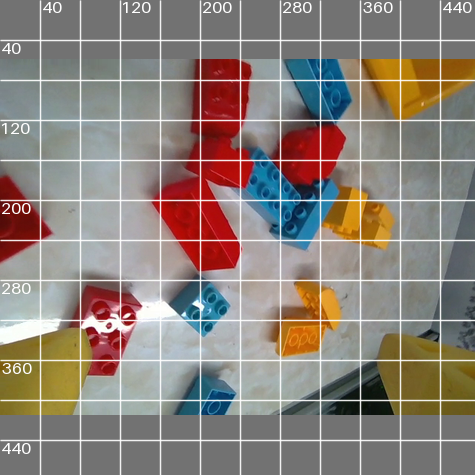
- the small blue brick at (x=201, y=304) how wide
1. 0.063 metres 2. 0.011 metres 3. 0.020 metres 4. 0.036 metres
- 4
